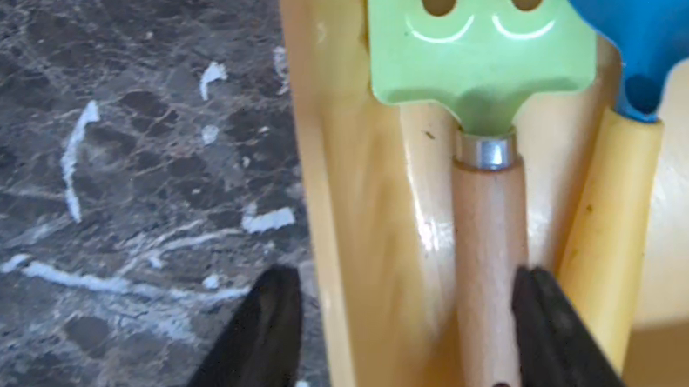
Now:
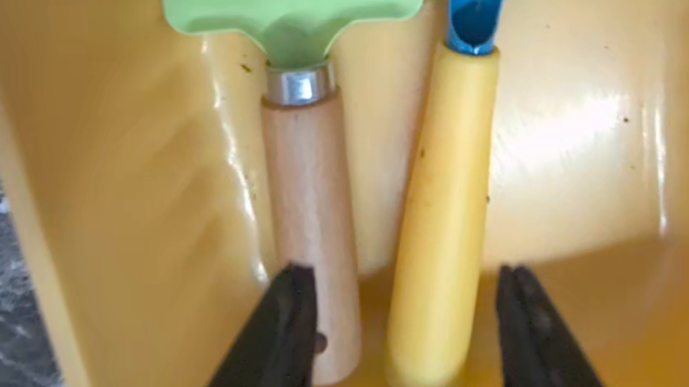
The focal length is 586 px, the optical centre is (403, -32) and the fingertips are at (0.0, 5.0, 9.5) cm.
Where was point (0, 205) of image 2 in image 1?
[28, 269]
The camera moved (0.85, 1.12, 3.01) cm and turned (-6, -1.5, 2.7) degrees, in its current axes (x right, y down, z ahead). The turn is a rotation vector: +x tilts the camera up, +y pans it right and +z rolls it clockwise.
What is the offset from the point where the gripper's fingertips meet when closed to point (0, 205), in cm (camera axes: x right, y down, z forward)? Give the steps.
In image 1: (28, 269)
Lens distortion: small
With the camera's turn undone = (28, 269) rotated by (6, 1.5, -2.7) degrees = (78, 207)
Parallax in x = 78 - 0 = 78 px
Pixels from centre = 78 - 403 = -325 px
Depth = (focal length × move right - pixels from centre × move ahead) / parallax = (586 × 0.85 - (-325) × 3.01) / 78 = (498.1 - (-978.25)) / 78 = 1476.35 / 78 = 18.9 cm
Right of the camera ≈ -13.0 cm
Down from the camera ≈ 7.2 cm
From the fingertips = (right, down, depth) - fingertips = (-13.0, 7.2, 18.9) - (0.0, 5.0, 9.5) = (-13.0, 2.2, 9.4) cm
Between the fingers? no
